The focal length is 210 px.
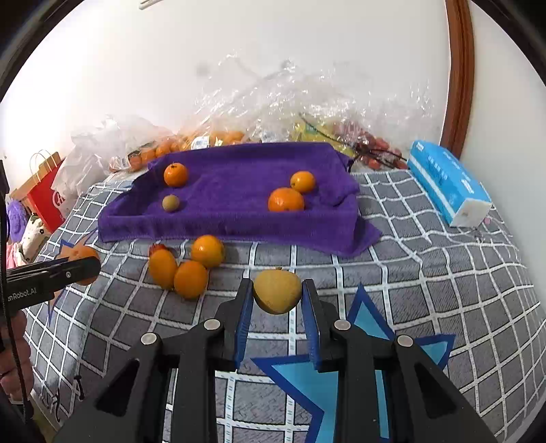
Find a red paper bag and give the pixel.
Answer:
[44,194]

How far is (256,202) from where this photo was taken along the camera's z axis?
28.2cm

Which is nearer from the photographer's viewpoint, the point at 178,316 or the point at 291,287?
the point at 291,287

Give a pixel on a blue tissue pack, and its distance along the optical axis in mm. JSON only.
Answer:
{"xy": [447, 182], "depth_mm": 219}

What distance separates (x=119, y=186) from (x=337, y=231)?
1.442 ft

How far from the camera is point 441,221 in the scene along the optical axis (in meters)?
0.226

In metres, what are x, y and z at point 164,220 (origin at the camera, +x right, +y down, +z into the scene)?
(-0.132, -0.014, 0.222)

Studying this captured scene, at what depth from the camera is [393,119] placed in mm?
356

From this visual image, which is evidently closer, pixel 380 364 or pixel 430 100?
pixel 380 364

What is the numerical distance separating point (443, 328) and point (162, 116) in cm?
69.7

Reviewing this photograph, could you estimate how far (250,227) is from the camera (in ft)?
0.723

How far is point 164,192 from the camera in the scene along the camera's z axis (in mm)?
325

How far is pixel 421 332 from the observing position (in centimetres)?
13.4

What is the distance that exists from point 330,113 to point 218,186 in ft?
0.818

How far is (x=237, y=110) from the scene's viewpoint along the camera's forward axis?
0.403 meters

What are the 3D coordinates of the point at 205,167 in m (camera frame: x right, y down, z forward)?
(-0.137, -0.124, 0.371)

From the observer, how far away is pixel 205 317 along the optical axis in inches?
6.65

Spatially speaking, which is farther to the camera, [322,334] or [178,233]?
[178,233]

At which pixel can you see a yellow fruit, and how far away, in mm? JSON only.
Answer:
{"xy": [277, 291], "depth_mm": 105}

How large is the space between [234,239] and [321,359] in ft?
0.600
